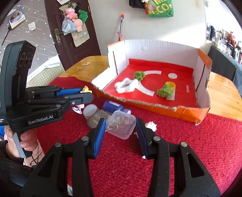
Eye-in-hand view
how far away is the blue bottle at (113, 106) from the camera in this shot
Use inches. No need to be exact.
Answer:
Roughly 8 in.
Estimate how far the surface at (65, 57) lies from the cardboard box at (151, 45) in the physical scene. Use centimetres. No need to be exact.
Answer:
Roughly 124 cm.
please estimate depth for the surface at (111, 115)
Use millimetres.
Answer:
Roughly 189 mm.
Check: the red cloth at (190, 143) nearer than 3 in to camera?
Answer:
No.
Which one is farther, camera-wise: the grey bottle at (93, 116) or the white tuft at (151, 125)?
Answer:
The grey bottle.
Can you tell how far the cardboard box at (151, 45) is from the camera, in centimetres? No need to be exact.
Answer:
Roughly 28 cm.
